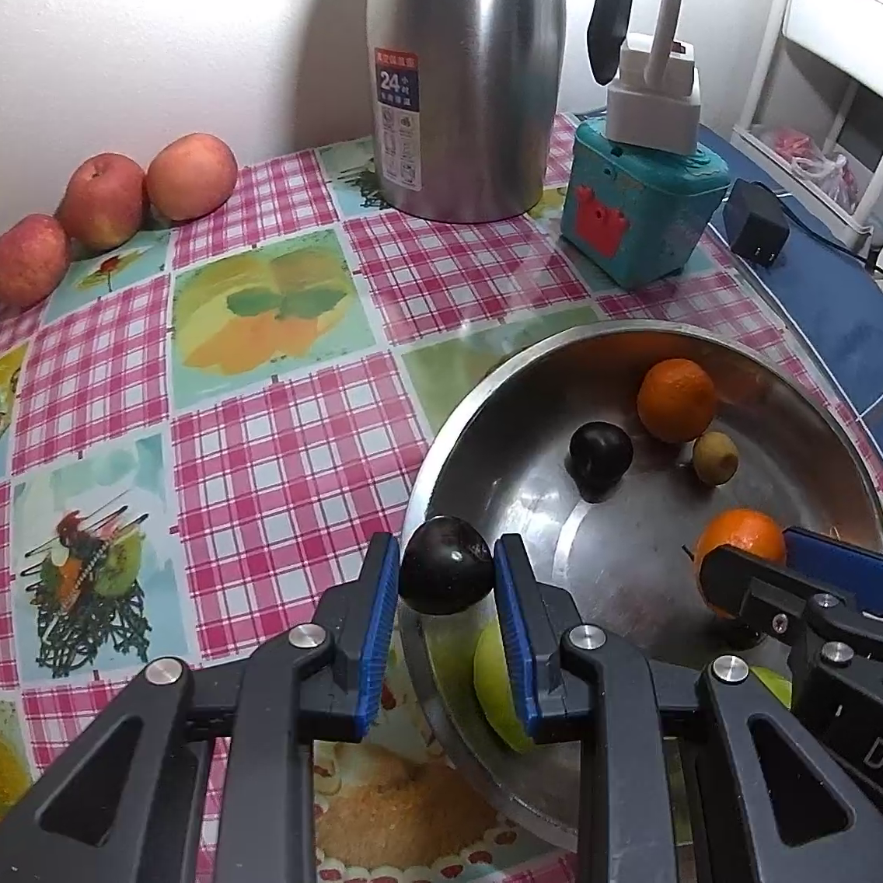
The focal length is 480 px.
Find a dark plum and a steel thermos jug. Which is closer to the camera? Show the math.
Dark plum: at (446, 567), depth ≈ 11.8 cm
Steel thermos jug: at (469, 50), depth ≈ 20.6 cm
Compare the depths: 11.8 < 20.6
Closer: dark plum
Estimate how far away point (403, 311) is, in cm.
25.8
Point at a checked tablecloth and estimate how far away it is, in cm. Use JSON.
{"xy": [247, 462], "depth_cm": 21.1}
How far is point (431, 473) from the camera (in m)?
0.17
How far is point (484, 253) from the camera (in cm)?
28.5
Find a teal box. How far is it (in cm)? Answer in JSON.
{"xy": [646, 197], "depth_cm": 21.3}
